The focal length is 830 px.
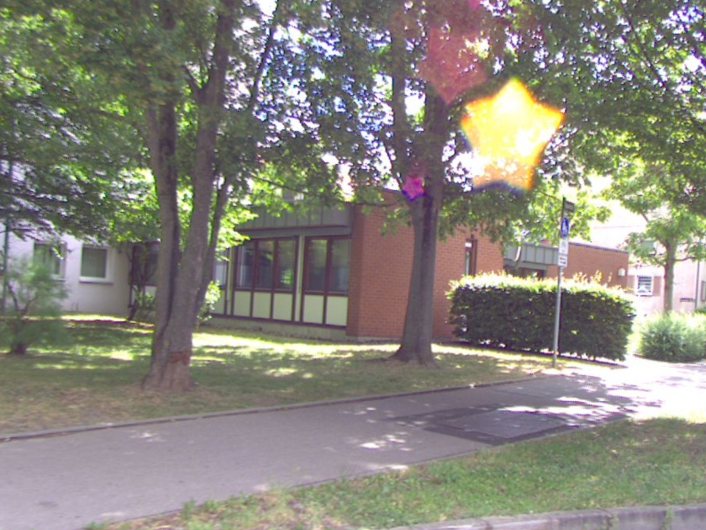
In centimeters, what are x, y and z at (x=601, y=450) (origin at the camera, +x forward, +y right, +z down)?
(802, 243, 174)

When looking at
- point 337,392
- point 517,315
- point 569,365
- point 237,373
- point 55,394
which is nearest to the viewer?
point 55,394

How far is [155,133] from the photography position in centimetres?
1052

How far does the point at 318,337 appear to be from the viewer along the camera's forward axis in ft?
65.6

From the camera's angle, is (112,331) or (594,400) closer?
(594,400)

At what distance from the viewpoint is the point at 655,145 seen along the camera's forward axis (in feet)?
33.9

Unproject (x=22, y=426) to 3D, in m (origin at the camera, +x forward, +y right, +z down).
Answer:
(7.36, -2.92, 1.37)

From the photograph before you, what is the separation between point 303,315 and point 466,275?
4.53 meters

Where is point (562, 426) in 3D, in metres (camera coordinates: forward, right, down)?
(9.08, 2.32, 1.71)

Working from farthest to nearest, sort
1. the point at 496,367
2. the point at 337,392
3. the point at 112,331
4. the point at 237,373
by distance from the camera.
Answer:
the point at 112,331 → the point at 496,367 → the point at 237,373 → the point at 337,392

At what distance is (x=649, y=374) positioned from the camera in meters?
15.8

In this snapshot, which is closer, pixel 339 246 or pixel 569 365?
pixel 569 365

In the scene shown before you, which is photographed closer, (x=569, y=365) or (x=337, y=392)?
(x=337, y=392)

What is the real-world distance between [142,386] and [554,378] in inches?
288

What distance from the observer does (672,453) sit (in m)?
7.84

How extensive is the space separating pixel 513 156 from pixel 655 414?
797 cm

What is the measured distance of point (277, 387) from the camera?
1116cm

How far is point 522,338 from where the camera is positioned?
20057 millimetres

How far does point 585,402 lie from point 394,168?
432cm

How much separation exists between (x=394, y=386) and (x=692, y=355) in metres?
14.5

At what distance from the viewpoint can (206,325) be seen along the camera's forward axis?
23257 mm

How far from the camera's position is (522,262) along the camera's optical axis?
30.5m

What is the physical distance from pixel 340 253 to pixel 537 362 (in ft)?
23.5
